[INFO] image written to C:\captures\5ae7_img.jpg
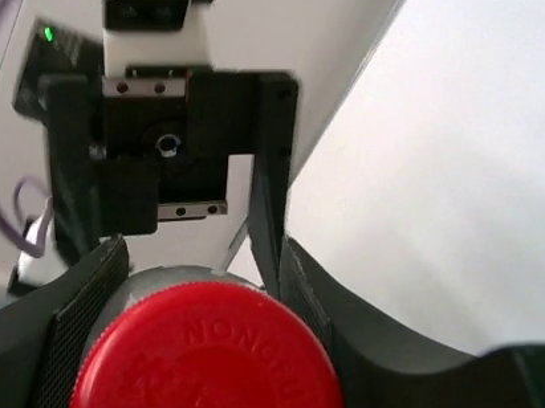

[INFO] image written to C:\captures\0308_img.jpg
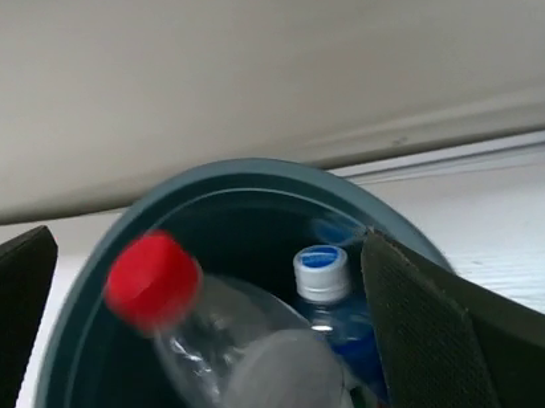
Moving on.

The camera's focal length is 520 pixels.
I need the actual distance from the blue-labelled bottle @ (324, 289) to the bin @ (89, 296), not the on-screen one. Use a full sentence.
A string stretched from the blue-labelled bottle @ (324, 289) to the bin @ (89, 296) would measure 136 mm.
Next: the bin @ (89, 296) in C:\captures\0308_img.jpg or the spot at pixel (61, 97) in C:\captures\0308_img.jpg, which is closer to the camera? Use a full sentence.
Checking the bin @ (89, 296) in C:\captures\0308_img.jpg against the spot at pixel (61, 97) in C:\captures\0308_img.jpg, the one with less depth is the bin @ (89, 296) in C:\captures\0308_img.jpg.
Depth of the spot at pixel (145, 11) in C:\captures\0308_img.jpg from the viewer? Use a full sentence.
The camera is separated from the spot at pixel (145, 11) in C:\captures\0308_img.jpg by 315 mm.
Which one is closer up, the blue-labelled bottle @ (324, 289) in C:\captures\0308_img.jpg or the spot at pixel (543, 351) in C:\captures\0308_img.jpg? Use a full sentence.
Of the two, the blue-labelled bottle @ (324, 289) in C:\captures\0308_img.jpg and the spot at pixel (543, 351) in C:\captures\0308_img.jpg, the one nearest the camera is the spot at pixel (543, 351) in C:\captures\0308_img.jpg.
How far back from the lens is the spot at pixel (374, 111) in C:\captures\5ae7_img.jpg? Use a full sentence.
The distance from the camera to the spot at pixel (374, 111) in C:\captures\5ae7_img.jpg is 835 mm.
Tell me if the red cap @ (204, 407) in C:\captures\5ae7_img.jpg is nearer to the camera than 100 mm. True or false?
True.
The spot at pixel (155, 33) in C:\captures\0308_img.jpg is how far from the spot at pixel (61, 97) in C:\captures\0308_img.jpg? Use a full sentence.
The 3D distance between the spot at pixel (61, 97) in C:\captures\0308_img.jpg and the spot at pixel (155, 33) in C:\captures\0308_img.jpg comes to 125 mm.
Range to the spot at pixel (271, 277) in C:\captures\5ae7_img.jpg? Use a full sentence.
Measured from the camera, the spot at pixel (271, 277) in C:\captures\5ae7_img.jpg is 282 mm away.
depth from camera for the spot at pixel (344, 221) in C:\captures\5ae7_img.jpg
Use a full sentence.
The spot at pixel (344, 221) in C:\captures\5ae7_img.jpg lies at roughly 824 mm from the camera.
